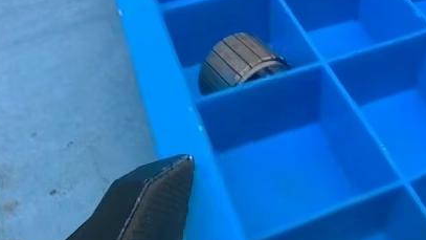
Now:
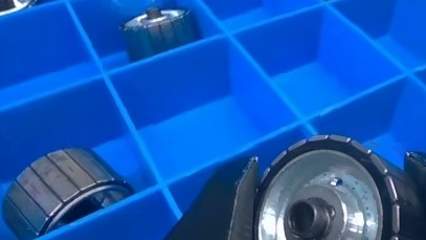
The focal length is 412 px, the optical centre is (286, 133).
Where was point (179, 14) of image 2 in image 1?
out of view
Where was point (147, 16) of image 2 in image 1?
out of view
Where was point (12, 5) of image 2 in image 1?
out of view
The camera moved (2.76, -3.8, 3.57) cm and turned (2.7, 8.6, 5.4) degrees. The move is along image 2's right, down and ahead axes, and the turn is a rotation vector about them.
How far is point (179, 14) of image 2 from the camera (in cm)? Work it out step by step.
In image 1: out of view, so can't triangulate
Depth ≈ 20.2 cm
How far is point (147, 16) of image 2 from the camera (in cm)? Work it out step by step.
In image 1: out of view, so can't triangulate
Depth ≈ 20.2 cm
